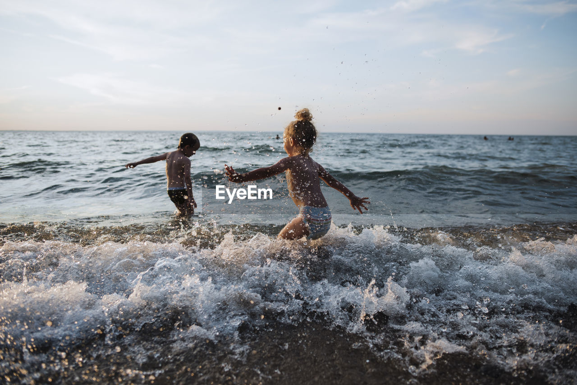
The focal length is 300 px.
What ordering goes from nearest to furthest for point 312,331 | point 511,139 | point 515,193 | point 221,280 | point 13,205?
1. point 312,331
2. point 221,280
3. point 13,205
4. point 515,193
5. point 511,139

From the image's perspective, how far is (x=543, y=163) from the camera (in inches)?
589

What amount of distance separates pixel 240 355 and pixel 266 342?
0.21m

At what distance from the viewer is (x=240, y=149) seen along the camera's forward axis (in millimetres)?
19906

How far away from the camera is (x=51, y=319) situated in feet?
7.45

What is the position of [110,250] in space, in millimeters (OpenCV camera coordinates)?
(-2073, 681, 3510)

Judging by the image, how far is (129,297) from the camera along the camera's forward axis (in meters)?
2.54

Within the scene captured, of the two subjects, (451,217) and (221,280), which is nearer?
(221,280)

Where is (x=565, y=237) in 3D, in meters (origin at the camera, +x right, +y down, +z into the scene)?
(4.58, 0.74, 4.97)

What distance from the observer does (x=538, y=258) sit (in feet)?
12.0

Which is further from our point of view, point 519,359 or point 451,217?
point 451,217

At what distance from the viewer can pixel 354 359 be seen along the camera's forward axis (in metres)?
2.00

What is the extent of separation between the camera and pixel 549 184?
9773mm

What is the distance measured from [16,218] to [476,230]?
847 centimetres

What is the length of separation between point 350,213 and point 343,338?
4670 millimetres

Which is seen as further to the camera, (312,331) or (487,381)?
(312,331)

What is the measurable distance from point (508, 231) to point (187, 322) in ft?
17.9

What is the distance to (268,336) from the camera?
2201mm

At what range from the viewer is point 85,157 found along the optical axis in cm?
1692

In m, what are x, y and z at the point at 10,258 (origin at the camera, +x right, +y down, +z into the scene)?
(-3.14, 0.74, 3.40)

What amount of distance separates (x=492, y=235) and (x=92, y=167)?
14.0m

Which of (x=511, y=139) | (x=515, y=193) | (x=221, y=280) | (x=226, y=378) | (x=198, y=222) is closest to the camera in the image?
(x=226, y=378)

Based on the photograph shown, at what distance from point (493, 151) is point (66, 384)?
29.7 metres
